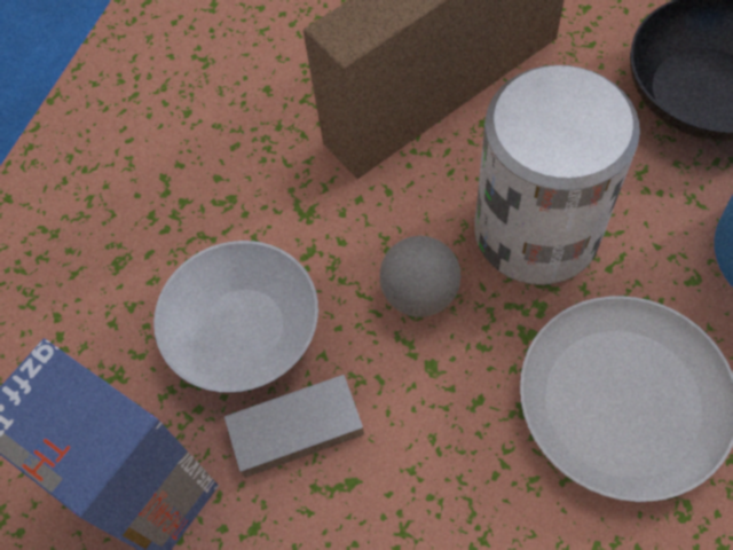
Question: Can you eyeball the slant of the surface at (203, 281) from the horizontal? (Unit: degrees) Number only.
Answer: 40

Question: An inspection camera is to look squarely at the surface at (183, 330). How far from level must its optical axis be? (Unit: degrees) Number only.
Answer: 52

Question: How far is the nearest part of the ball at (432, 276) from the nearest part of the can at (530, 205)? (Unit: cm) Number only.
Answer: 2

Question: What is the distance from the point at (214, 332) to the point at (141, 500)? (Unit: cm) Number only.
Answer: 13

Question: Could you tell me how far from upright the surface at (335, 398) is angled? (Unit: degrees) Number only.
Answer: 90

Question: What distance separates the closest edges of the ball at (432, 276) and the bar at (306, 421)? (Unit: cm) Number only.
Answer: 5

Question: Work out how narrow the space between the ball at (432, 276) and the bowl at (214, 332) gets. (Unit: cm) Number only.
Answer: 4

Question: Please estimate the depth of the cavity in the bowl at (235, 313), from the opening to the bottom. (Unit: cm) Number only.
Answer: 2

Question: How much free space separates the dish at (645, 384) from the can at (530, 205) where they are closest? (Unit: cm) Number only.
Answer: 2

